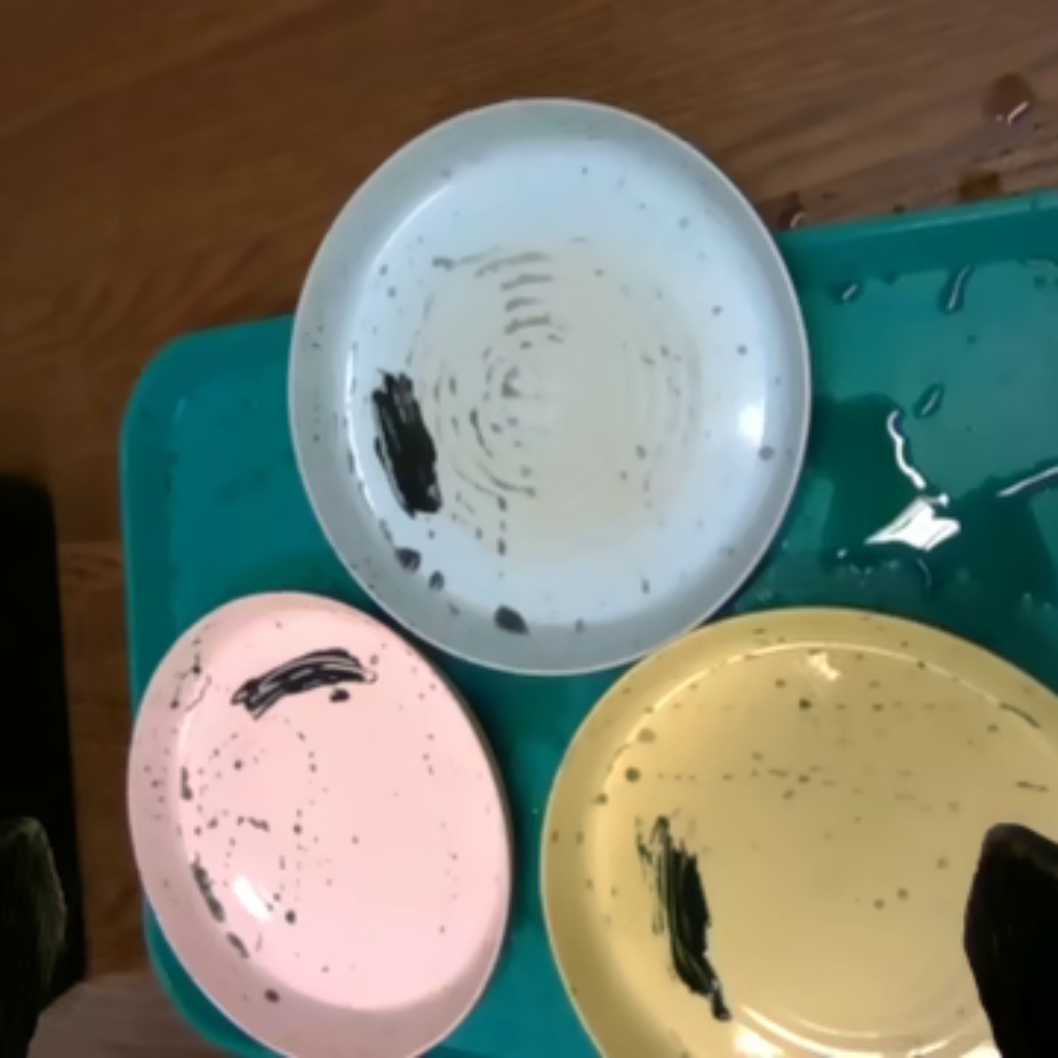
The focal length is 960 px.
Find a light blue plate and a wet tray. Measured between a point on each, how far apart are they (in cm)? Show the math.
Light blue plate: pixel (553, 383), depth: about 32.6 cm
Wet tray: pixel (1047, 383), depth: about 27.2 cm
Difference in the image plane: about 13.9 cm
Depth difference = 32.6 - 27.2 = 5.4 cm
Straight-line distance = sqrt(difference in the image plane^2 + depth difference^2) = sqrt(13.9^2 + 5.4^2) = 14.9 cm
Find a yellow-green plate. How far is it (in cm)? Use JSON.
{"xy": [868, 839], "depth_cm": 29.4}
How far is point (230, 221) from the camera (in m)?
0.413
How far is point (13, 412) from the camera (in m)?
0.479
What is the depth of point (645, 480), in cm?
31.7
